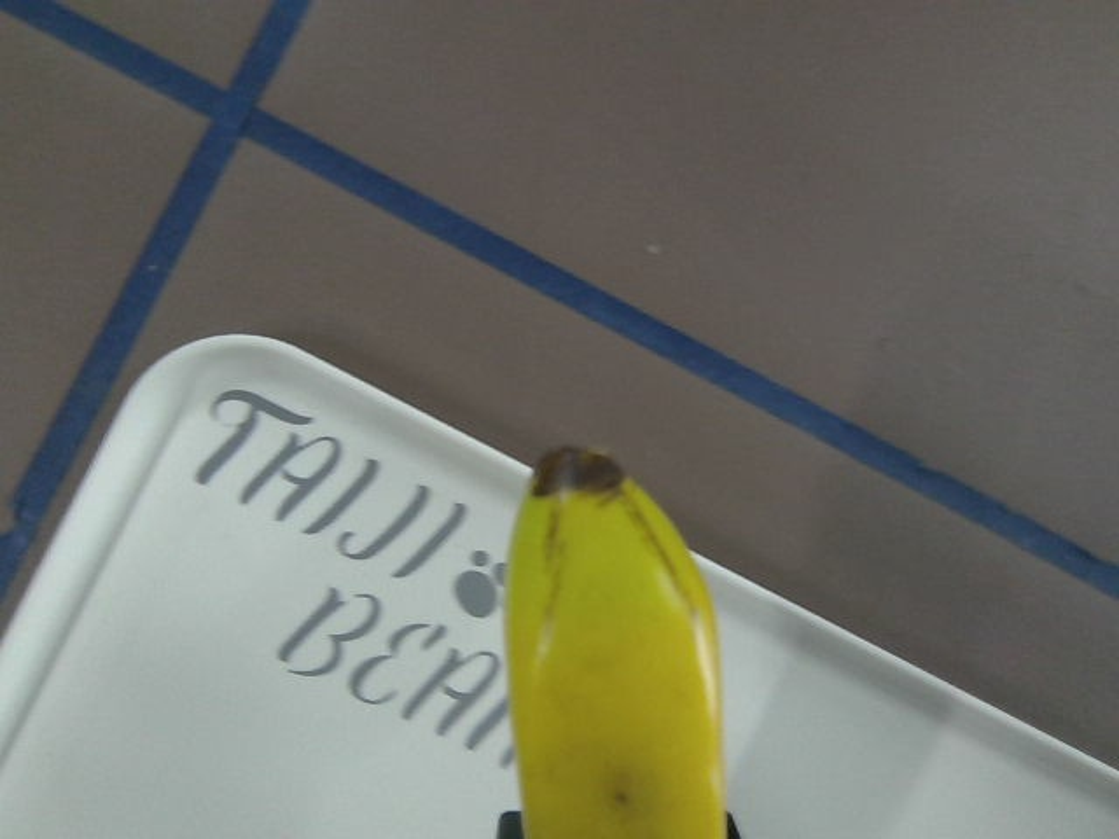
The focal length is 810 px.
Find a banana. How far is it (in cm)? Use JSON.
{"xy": [612, 645], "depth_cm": 13.5}
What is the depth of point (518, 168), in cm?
24.8
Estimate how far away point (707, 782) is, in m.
0.132
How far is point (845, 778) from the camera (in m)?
0.254
